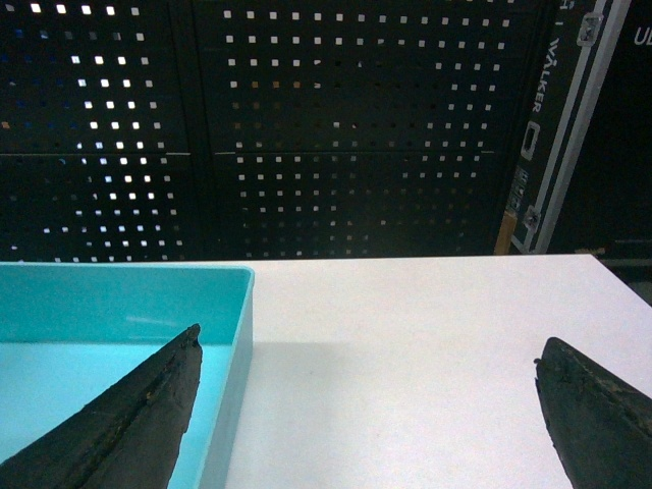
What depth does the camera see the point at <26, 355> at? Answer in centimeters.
42.7
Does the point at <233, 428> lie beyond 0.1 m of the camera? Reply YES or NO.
YES.
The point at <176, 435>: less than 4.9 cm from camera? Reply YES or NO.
NO.
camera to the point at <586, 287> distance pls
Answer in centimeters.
56.1
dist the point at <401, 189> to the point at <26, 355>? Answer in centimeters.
67.3
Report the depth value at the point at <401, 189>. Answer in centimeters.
85.0
